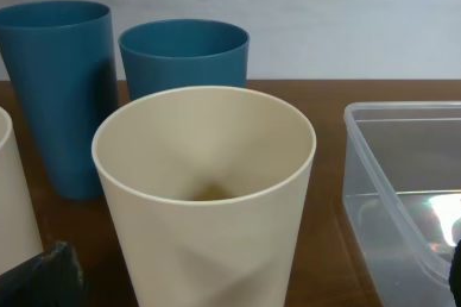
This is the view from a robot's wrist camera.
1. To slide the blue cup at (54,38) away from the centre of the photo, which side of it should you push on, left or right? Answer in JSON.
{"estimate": "right"}
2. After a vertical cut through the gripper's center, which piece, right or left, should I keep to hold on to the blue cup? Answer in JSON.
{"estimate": "left"}
